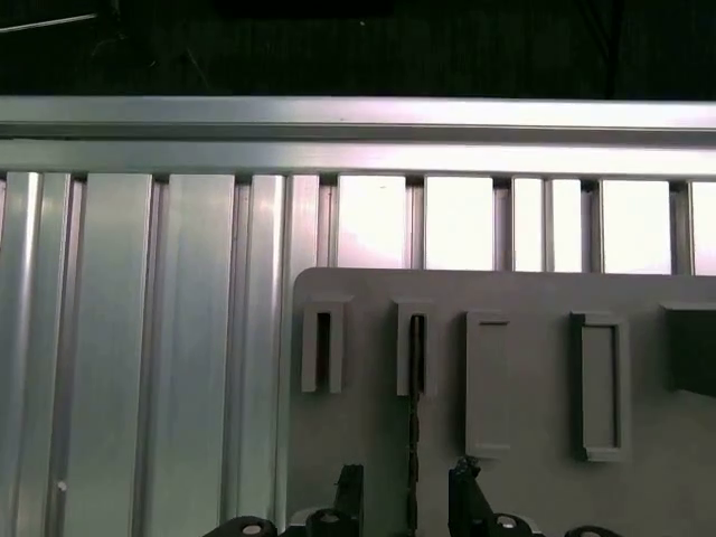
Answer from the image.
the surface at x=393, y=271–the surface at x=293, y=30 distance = 38.6 in
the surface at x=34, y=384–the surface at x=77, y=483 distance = 1.9 in
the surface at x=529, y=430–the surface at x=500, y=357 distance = 1.4 in
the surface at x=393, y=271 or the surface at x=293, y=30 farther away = The surface at x=293, y=30
